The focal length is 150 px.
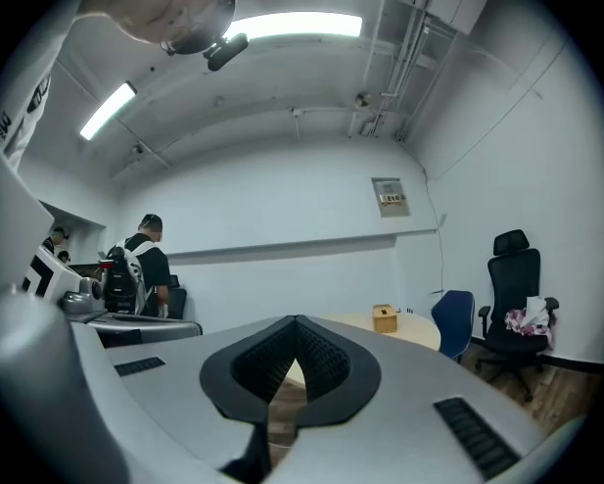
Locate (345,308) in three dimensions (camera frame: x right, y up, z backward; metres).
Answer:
(0.482, -0.742, -1.543)

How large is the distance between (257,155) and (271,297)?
1846 millimetres

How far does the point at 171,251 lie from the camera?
1556mm

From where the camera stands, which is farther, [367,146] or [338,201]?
[367,146]

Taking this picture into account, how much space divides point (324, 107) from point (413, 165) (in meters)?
1.542

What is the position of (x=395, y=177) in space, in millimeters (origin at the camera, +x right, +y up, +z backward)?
(1287, 876, -1728)

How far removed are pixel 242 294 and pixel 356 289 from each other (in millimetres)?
1310

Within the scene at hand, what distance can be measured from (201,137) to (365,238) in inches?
103.72

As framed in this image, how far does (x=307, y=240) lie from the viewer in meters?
1.567

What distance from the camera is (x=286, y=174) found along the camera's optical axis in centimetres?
173.6

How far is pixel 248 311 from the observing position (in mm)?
1537

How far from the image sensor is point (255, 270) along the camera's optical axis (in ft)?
5.373

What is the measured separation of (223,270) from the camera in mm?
1634

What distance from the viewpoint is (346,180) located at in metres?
1.714

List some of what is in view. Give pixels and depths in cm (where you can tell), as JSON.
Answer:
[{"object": "box", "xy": [383, 319], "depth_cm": 69.3}, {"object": "person", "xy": [146, 269]}]

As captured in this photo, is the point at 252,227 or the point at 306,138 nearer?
the point at 252,227

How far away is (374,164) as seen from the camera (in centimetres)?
177.1
